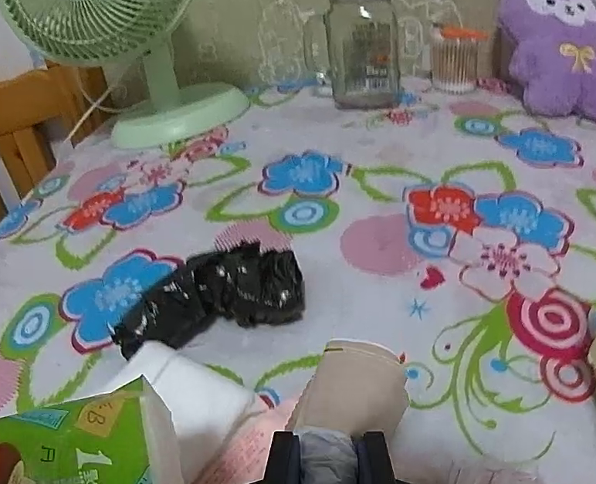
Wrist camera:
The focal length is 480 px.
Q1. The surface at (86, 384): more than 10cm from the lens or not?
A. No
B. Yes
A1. B.

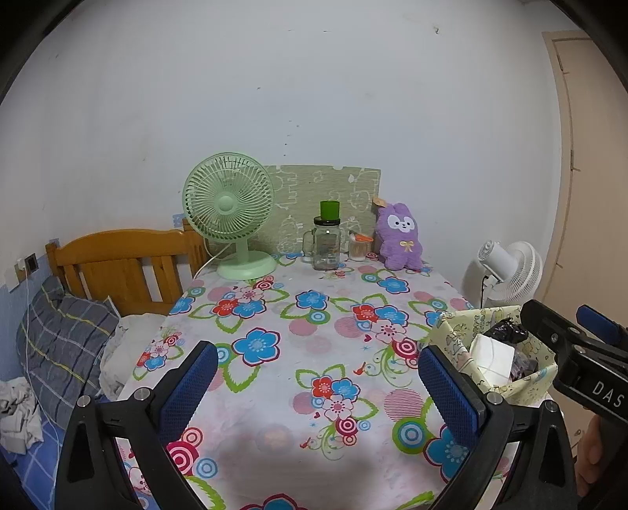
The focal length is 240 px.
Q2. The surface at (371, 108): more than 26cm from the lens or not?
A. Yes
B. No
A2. A.

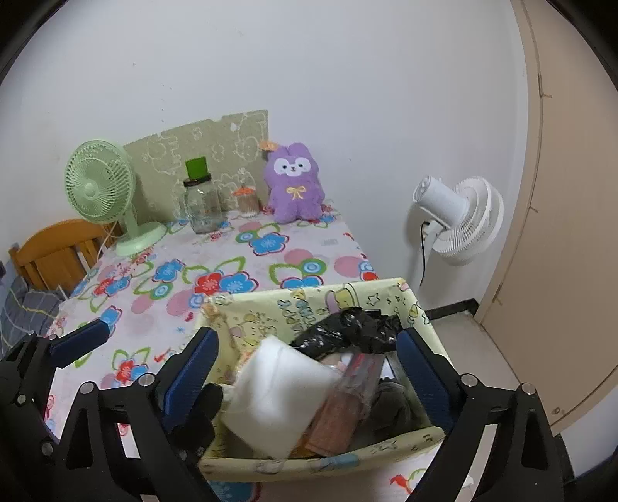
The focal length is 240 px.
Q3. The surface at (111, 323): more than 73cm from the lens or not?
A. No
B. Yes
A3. A.

